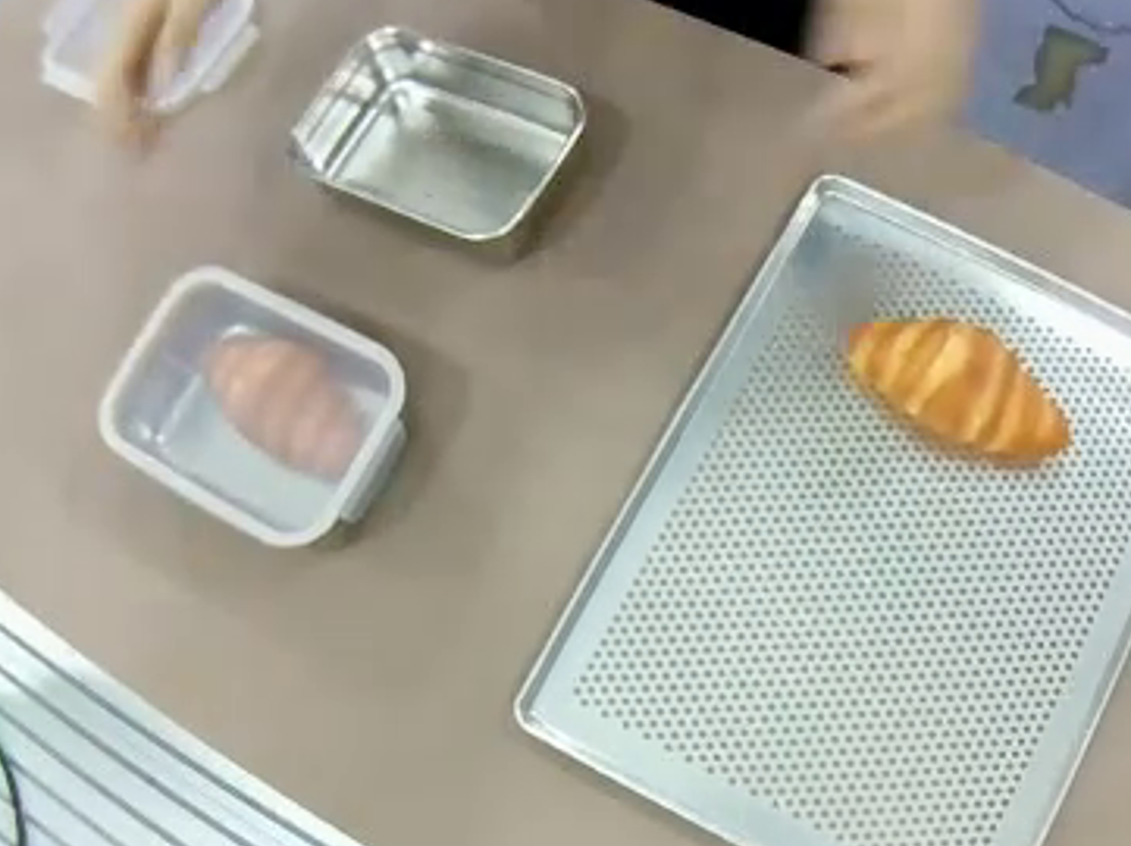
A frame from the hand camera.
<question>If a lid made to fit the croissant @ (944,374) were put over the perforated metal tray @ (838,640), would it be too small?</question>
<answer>yes</answer>
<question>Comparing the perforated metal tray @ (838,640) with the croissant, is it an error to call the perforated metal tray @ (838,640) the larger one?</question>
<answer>no</answer>
